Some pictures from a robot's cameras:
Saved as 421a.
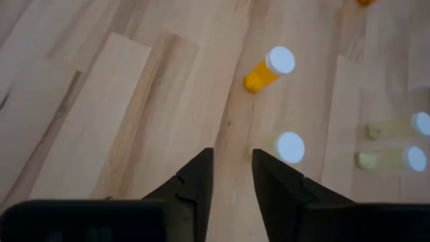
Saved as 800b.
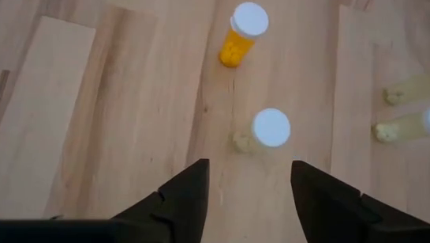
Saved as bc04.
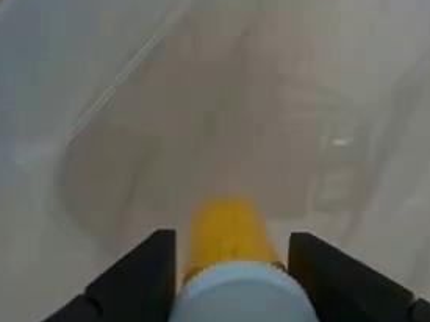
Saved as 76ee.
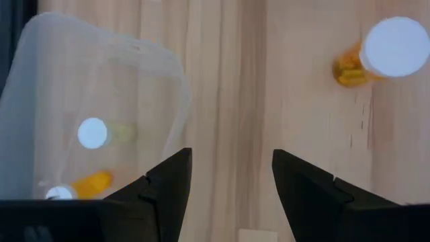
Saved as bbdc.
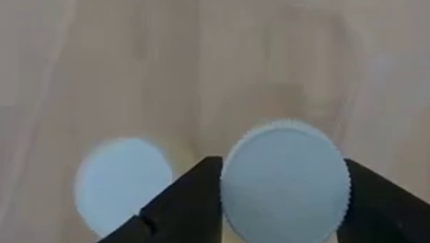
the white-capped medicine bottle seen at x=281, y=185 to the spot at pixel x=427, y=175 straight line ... 102 mm
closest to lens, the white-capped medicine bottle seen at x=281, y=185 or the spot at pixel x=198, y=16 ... The white-capped medicine bottle seen at x=281, y=185
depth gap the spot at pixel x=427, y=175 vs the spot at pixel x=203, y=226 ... 86 mm
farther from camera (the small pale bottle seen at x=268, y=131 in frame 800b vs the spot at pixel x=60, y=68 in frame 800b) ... The spot at pixel x=60, y=68 in frame 800b
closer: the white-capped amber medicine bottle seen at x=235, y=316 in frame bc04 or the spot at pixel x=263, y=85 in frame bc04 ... The white-capped amber medicine bottle seen at x=235, y=316 in frame bc04
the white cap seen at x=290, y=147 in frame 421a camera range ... 180 mm
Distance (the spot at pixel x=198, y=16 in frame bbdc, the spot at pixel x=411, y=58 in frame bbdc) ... 83 mm
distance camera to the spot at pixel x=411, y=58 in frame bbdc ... 167 mm
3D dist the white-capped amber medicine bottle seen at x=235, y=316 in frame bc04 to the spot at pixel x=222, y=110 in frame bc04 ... 79 mm
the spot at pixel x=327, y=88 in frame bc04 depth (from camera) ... 150 mm
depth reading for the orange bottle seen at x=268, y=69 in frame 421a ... 201 mm
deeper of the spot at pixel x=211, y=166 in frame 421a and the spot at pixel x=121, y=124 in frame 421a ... The spot at pixel x=121, y=124 in frame 421a
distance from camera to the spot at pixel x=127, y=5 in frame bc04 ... 145 mm
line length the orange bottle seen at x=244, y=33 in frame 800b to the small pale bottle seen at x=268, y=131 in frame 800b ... 72 mm
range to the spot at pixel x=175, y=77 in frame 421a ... 226 mm
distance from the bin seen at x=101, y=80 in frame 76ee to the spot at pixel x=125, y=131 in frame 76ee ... 66 mm
